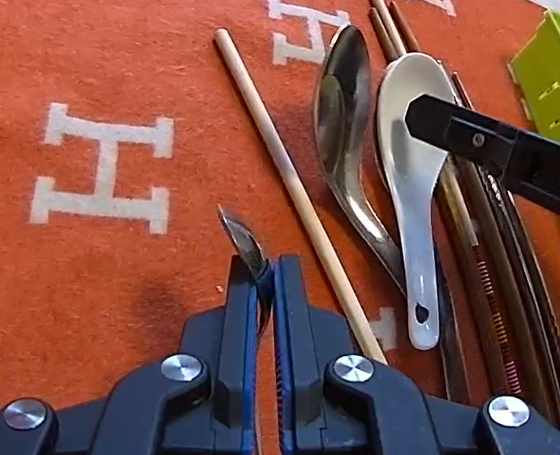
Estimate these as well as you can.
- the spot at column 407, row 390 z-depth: 79 millimetres
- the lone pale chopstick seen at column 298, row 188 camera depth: 188 millimetres
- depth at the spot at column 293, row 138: 202 millimetres
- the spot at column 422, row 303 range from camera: 188 millimetres
